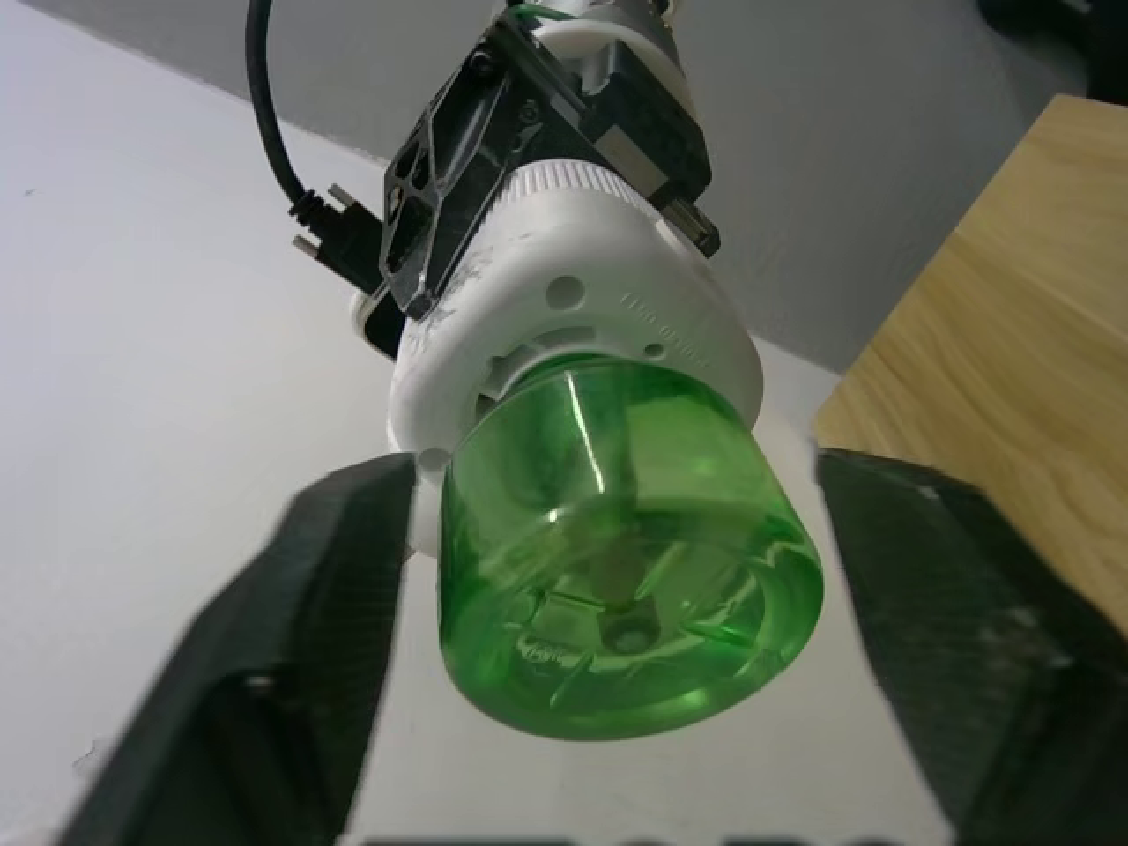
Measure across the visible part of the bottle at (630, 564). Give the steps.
Real size ≈ 5.3 cm
Edge pixels: (630, 362), (630, 735)
Apparent size = 735 − 362 = 373 px
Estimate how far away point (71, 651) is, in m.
0.279
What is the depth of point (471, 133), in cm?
13.6
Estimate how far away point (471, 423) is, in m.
0.111
